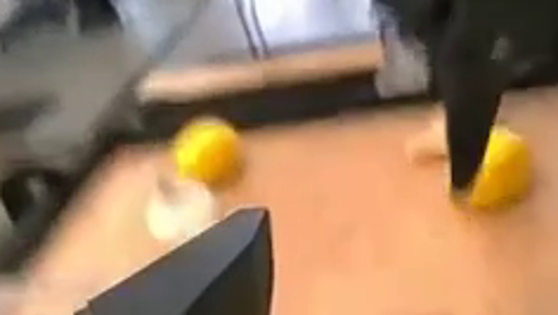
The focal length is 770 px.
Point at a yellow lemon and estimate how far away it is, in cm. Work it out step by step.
Pixel: (204, 148)
Opposite edges: (173, 152), (242, 152)
Span in the image = 242 - 173 = 69 px
Physical span ≈ 5.9 cm
Distance = focal length * physical span / span in the image = 770 * 5.9 / 69 = 65.8 cm
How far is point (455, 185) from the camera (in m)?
0.362
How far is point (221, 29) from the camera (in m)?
3.899
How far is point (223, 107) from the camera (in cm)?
78.9
